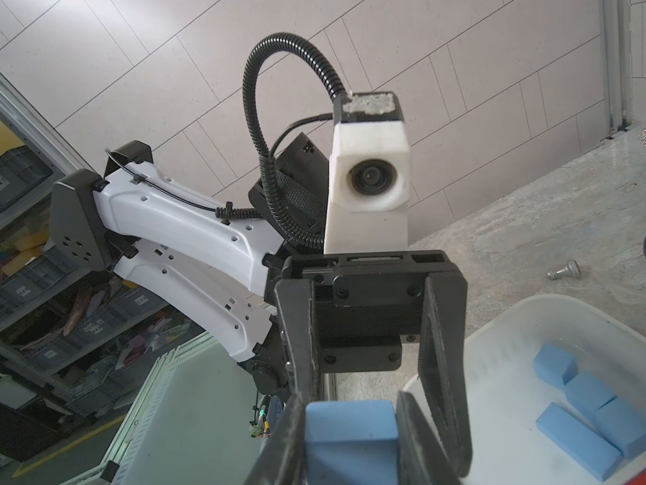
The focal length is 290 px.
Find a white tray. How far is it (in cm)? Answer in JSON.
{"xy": [518, 457], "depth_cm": 30.9}
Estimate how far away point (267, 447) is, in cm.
7.2
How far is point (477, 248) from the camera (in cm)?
56.9
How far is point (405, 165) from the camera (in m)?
0.141
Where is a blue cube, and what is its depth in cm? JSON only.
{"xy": [556, 366], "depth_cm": 32.2}
